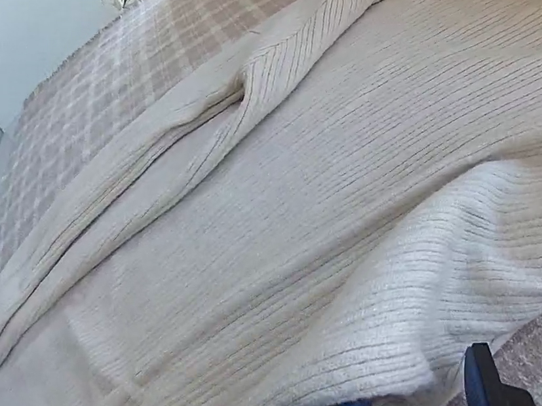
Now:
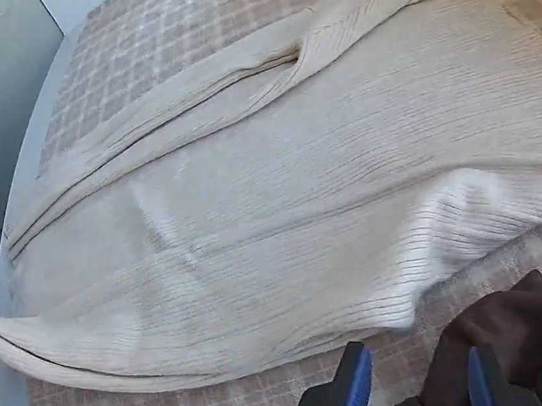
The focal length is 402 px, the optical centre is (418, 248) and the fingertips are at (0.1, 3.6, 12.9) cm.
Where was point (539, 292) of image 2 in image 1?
out of view
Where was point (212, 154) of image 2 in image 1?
[154, 251]
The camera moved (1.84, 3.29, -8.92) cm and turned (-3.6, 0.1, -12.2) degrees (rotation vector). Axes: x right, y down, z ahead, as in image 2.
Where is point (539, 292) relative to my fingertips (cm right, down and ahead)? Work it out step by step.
Match in image 1: out of view, so can't triangulate
Depth by eye ≈ 19.6 cm
Right of the camera ≈ 6.1 cm
Down from the camera ≈ 2.2 cm
From the fingertips = (right, down, depth) - fingertips = (6.1, 2.2, 19.6) - (0.1, 3.6, 12.9) = (6.0, -1.4, 6.7) cm
Between the fingers? no
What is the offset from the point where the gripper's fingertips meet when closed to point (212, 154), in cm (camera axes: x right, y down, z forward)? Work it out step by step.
Match in image 1: (154, 251)
Lens distortion: too large to triangulate
Depth by eye ≈ 25.6 cm
Right of the camera ≈ -14.8 cm
Down from the camera ≈ -6.7 cm
From the fingertips = (right, down, depth) - fingertips = (-14.8, -6.7, 25.6) - (0.1, 3.6, 12.9) = (-14.9, -10.3, 12.7) cm
Between the fingers? no
